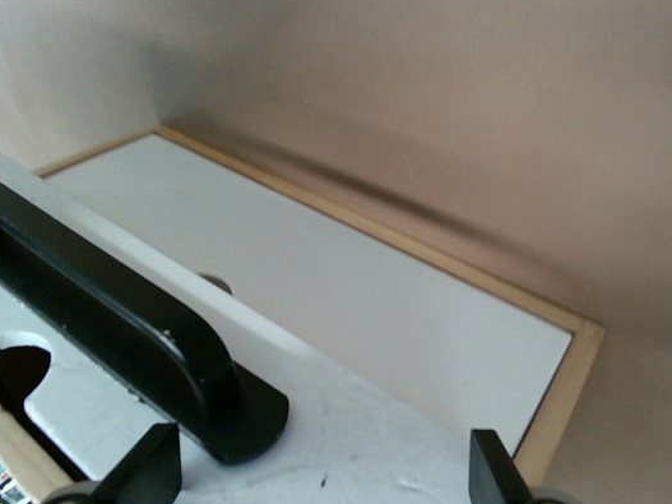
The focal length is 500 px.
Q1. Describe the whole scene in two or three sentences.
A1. A wrist or gripper camera looks down at a white surface with a black handle fixed to it, and two dark gripper fingers show at the bottom edge. Behind it is another white surface bordered by light wood trim, set against plain beige-grey walls. A dark cutout in the white surface is visible at the left.

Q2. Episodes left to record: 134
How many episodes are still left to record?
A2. There are 134 episodes left to record.

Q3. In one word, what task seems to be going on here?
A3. Opening

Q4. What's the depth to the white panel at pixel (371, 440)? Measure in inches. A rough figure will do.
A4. 6 inches or so.

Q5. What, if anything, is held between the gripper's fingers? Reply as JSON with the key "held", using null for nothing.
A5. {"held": null}

